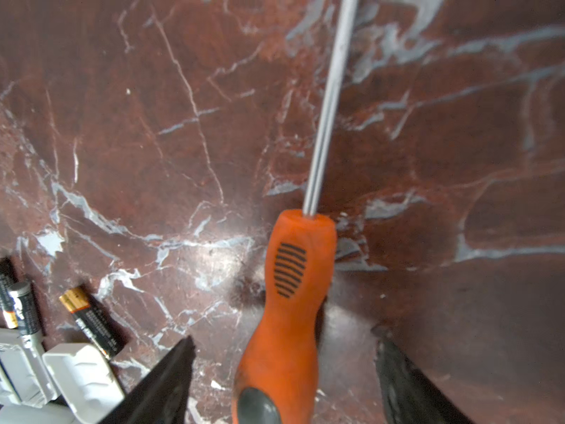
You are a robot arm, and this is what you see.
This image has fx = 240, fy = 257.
Query: Work out how much the end effector should move sideways and vertically to point at the orange-handled screwdriver seen at <296, 279>. Use a full sentence.
Result: Depth aside, aligning with the orange-handled screwdriver seen at <296, 279> needs a move of 0.005 metres right and 0.037 metres up.
